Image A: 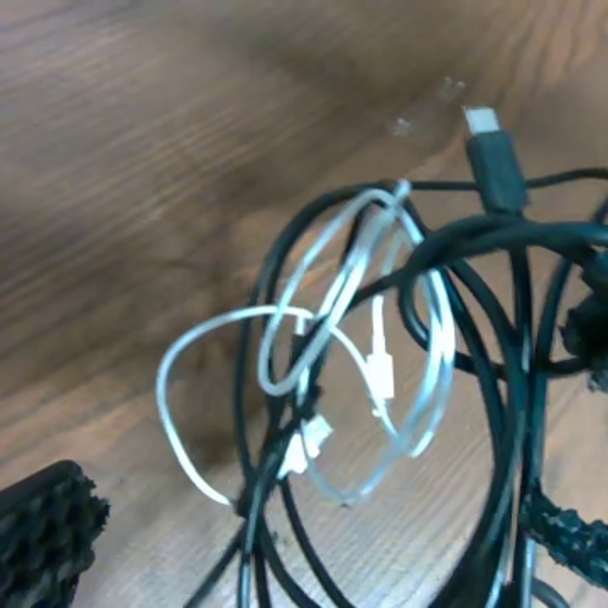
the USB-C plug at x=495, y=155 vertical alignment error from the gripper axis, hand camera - up: 46 mm
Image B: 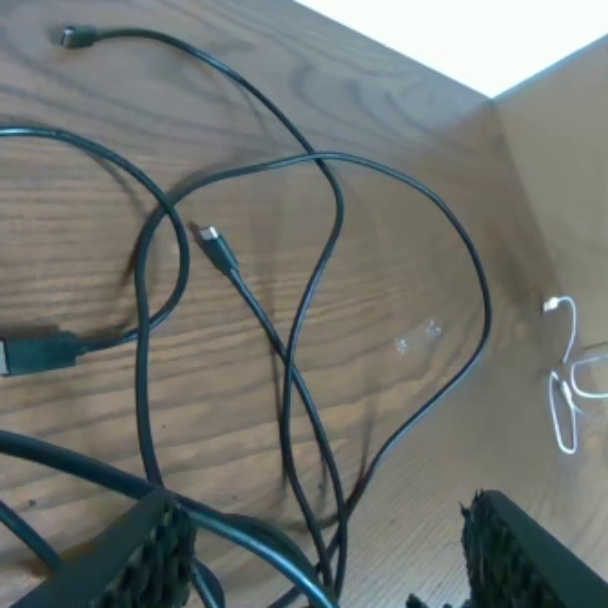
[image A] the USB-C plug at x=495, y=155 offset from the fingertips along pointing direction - 66 mm
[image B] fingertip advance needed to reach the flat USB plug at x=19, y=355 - 124 mm
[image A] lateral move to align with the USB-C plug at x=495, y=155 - right: 33 mm
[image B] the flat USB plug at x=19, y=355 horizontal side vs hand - left
